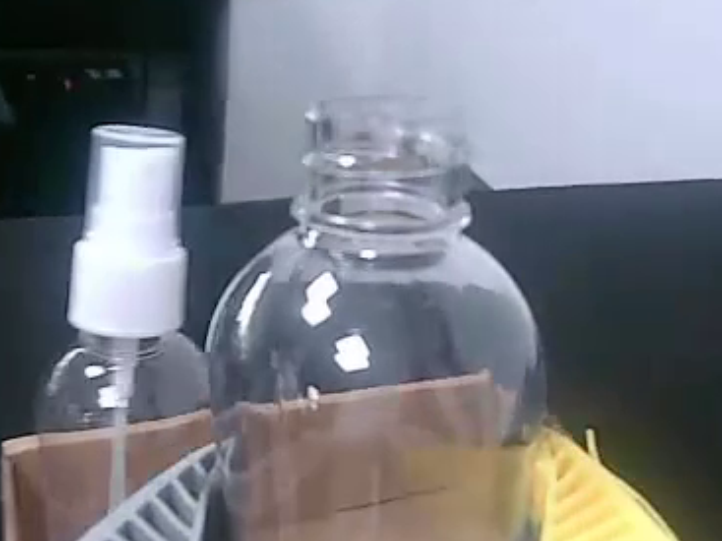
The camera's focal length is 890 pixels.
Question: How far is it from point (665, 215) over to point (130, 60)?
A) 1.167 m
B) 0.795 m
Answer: A

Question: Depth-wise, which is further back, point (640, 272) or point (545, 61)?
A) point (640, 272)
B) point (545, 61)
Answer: B

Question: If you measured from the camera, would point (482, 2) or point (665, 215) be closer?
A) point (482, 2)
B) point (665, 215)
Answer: B

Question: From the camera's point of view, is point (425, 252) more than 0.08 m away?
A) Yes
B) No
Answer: A

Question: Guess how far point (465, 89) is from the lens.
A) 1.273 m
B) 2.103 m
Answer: A

